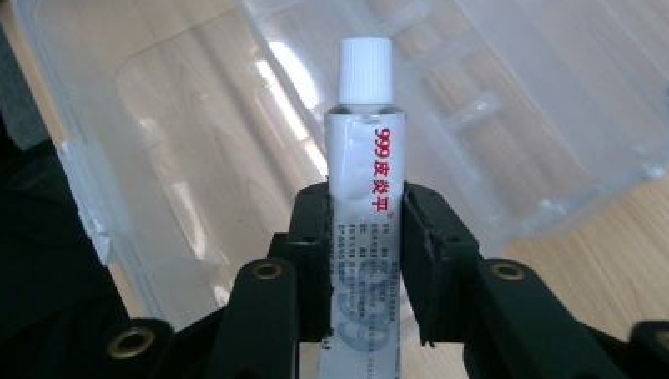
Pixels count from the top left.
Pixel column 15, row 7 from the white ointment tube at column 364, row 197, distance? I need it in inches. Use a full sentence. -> As the crow flies, pixel column 15, row 7 to the white ointment tube at column 364, row 197 is 17 inches.
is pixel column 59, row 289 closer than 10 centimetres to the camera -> No
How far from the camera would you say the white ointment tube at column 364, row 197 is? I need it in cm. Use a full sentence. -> Along the camera's viewing axis, the white ointment tube at column 364, row 197 is 10 centimetres out.
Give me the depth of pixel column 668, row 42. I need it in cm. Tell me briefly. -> Pixel column 668, row 42 sits 35 centimetres from the camera.
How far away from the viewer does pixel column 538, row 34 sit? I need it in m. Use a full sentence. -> In camera coordinates, pixel column 538, row 34 has a depth of 0.35 metres.
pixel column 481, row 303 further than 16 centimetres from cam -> No
